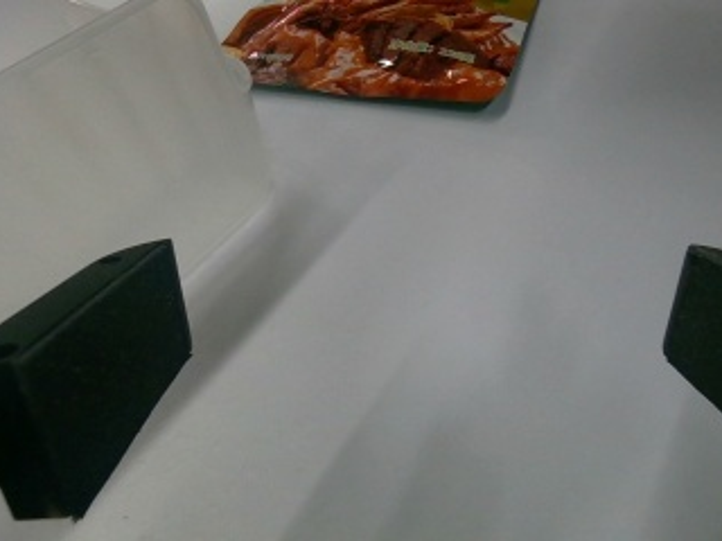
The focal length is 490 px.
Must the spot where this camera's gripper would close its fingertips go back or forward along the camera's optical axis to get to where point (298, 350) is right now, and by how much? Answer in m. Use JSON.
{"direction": "forward", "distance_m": 0.058}

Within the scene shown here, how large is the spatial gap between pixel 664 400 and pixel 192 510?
5.45 inches

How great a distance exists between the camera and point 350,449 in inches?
5.63

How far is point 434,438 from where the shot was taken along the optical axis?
0.461 feet

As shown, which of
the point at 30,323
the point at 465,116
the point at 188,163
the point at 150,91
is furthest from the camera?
the point at 465,116

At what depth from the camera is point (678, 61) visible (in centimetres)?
22.1

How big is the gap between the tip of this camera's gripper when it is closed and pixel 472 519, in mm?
75

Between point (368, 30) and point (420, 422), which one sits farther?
point (368, 30)

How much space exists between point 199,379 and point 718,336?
0.145m

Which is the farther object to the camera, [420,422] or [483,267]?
[483,267]

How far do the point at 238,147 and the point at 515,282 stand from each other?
0.363ft

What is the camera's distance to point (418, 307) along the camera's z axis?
167 mm

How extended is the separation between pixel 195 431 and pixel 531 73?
21.3 centimetres

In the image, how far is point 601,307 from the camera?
6.11 inches

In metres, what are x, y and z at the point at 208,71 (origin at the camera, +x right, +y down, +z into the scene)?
(-0.047, -0.062, 0.156)

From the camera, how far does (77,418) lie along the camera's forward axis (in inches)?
2.56

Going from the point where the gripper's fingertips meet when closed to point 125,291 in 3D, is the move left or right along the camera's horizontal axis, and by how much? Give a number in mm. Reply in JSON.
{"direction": "left", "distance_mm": 46}

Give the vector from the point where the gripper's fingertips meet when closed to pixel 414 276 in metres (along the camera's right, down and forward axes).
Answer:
(0.007, 0.007, 0.068)

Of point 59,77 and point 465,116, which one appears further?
point 465,116

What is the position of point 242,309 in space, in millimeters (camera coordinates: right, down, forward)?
(-42, 14, 179)

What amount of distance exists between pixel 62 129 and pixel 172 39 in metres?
0.039

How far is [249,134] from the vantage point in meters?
0.183

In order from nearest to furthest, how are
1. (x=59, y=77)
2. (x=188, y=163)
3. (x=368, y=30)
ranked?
(x=59, y=77) < (x=188, y=163) < (x=368, y=30)

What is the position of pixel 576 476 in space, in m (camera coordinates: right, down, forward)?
(0.058, 0.056, 0.127)

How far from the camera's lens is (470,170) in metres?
0.201

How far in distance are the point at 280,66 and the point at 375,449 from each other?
0.659 ft

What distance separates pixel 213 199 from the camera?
0.183 m
